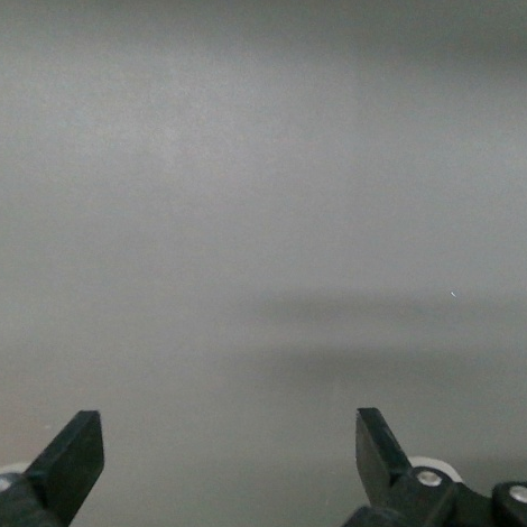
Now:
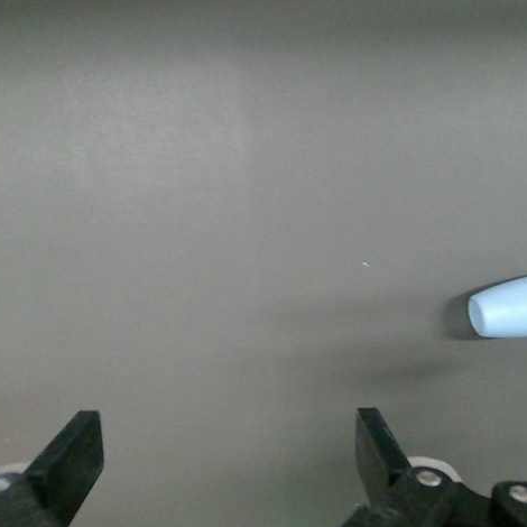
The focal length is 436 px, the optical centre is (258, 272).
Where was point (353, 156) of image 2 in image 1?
[460, 179]
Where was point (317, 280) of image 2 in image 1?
[401, 304]
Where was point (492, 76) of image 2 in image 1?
out of view
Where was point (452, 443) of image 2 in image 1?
hidden
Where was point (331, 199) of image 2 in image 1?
[429, 221]
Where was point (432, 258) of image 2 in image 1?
[522, 296]
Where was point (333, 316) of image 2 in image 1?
[410, 343]
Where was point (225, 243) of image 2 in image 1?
[312, 253]
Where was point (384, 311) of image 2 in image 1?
[463, 344]
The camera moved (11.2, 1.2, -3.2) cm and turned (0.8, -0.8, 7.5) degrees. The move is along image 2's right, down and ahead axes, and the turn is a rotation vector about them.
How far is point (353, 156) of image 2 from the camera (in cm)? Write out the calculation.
Match in image 1: (460, 179)
Lens distortion: small
With the camera's turn undone = (460, 179) rotated by (-0.8, 0.8, -7.5) degrees = (453, 159)
Parallax in x = 453 − 353 = 100 px
Pixels from centre = 453 − 258 = 195 px
Depth = (focal length × move right − pixels from centre × move ahead) / parallax = (436 × 11.2 − 195 × (-3.2)) / 100 = (4883.2 − (-624)) / 100 = 5507.2 / 100 = 55.1 cm
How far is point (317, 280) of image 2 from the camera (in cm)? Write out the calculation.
Match in image 1: (401, 304)
Lens distortion: small
With the camera's turn undone = (401, 304) rotated by (-0.8, 0.8, -7.5) degrees = (411, 291)
Parallax in x = 411 − 317 = 94 px
Pixels from centre = 411 − 258 = 153 px
Depth = (focal length × move right − pixels from centre × move ahead) / parallax = (436 × 11.2 − 153 × (-3.2)) / 94 = (4883.2 − (-489.6)) / 94 = 5372.8 / 94 = 57.2 cm
